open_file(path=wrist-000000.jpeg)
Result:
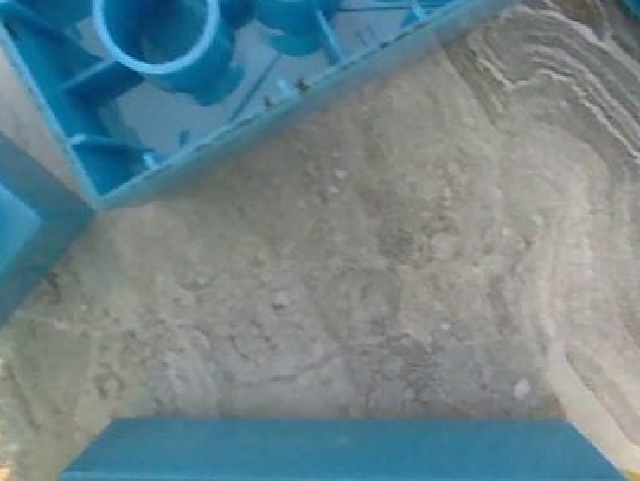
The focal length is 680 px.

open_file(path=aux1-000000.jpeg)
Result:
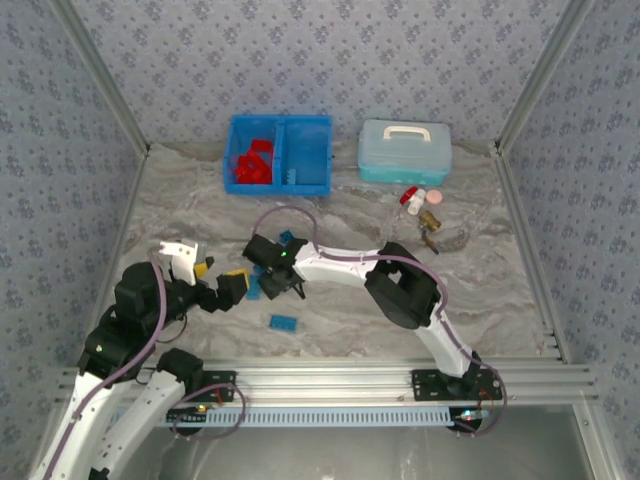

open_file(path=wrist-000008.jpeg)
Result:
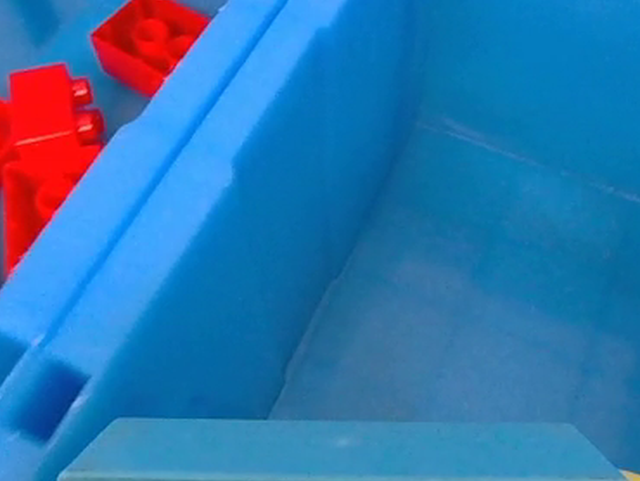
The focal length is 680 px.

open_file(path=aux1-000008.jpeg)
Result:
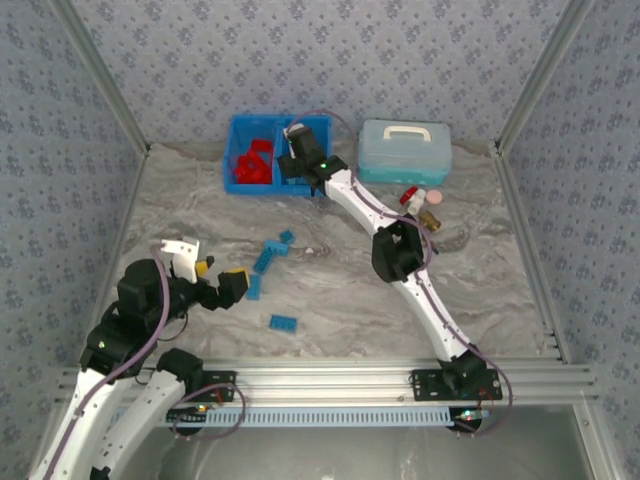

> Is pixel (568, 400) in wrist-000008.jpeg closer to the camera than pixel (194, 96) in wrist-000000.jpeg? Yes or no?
no
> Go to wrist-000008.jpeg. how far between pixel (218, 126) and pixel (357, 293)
~11.4 cm
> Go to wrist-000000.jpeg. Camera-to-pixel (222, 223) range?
~9.5 cm
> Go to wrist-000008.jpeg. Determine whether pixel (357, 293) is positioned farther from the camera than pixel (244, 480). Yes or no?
yes
